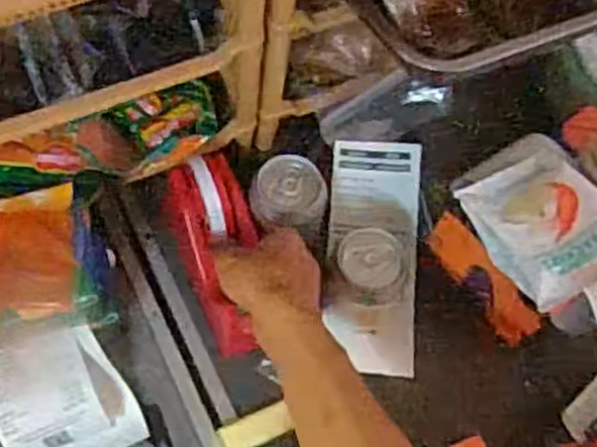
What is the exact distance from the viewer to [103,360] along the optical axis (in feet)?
2.062

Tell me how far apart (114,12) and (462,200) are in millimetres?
304

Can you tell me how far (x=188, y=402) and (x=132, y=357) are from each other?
5.9 cm

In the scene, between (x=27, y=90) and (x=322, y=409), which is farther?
(x=27, y=90)

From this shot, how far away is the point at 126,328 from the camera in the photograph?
0.677m

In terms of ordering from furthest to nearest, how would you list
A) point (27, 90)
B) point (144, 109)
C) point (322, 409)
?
point (144, 109) → point (27, 90) → point (322, 409)

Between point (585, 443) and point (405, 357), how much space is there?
0.479 feet

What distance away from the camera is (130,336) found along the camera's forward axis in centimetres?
67.5

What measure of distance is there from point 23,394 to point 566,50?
56.5 centimetres

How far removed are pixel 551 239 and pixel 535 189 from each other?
1.72 inches

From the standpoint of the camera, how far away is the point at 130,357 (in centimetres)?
67.0

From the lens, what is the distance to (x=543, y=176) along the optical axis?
2.079ft

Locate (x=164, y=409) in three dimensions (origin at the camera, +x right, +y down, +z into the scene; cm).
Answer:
(-11.1, 15.1, 65.9)

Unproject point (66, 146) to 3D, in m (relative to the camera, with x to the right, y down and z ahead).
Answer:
(-0.193, -0.063, 0.639)

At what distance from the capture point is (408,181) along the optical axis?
0.737 meters

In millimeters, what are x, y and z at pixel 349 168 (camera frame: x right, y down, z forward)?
(45, -53, 745)

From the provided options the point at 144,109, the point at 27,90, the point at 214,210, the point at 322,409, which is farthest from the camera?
the point at 144,109

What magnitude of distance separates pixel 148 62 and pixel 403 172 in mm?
264

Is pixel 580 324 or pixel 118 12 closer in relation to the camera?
pixel 118 12

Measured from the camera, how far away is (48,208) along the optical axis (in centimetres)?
56.5

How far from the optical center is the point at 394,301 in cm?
70.0

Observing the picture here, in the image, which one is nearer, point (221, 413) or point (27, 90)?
point (27, 90)

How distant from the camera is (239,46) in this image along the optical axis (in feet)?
1.902
